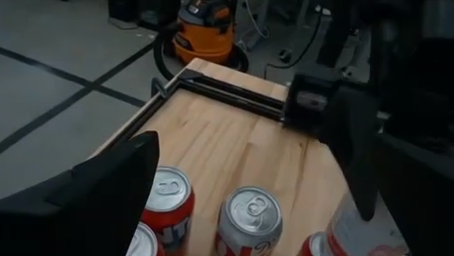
If the red can seen at (171, 201) were stacked directly on top of the silver can seen at (250, 220), which way would the red can seen at (171, 201) have to shift sideways in the image: left or right? Right
If a vertical line swept across the image from left to right, which would it hit last: the red can seen at (171, 201) or the silver can seen at (250, 220)? The silver can
